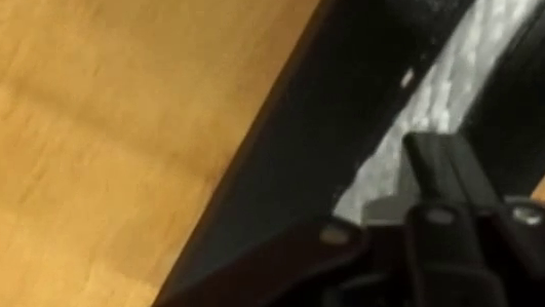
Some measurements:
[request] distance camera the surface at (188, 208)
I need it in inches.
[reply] 9.8 in.
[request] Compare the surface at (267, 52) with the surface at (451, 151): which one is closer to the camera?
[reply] The surface at (451, 151).
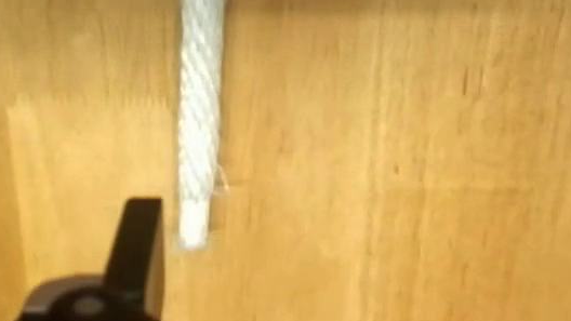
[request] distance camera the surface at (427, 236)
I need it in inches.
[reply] 14.5 in.
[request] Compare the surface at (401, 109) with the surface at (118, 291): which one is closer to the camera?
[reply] The surface at (118, 291).
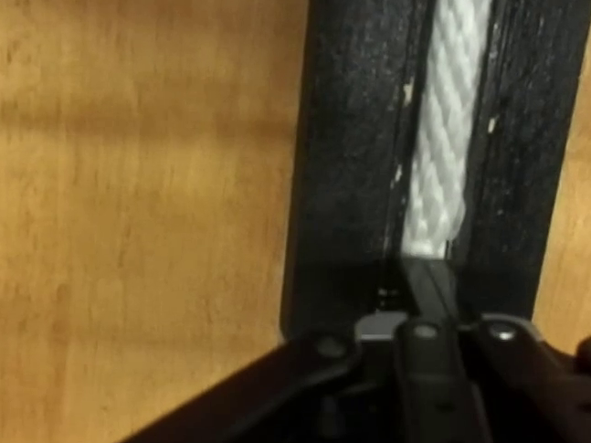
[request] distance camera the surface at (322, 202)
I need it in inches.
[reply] 6.3 in.
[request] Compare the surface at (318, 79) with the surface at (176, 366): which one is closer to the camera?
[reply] The surface at (318, 79).
